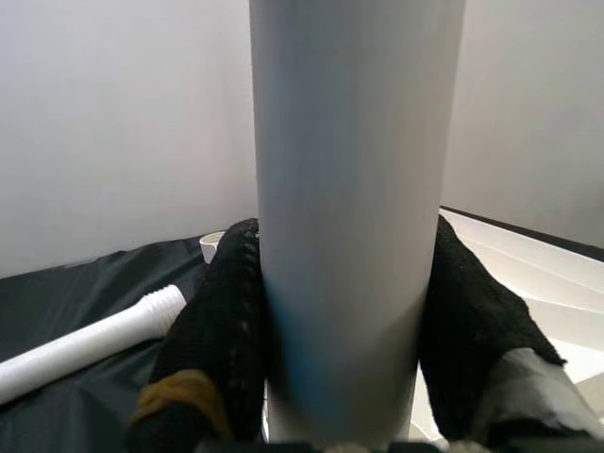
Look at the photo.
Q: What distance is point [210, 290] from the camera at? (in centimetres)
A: 6.4 centimetres
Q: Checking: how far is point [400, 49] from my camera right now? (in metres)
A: 0.053 metres
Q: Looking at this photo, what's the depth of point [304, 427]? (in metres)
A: 0.074 metres
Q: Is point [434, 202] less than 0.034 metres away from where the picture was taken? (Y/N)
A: N
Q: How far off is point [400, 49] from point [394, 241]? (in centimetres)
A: 2.8 centimetres
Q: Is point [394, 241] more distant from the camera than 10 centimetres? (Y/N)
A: N
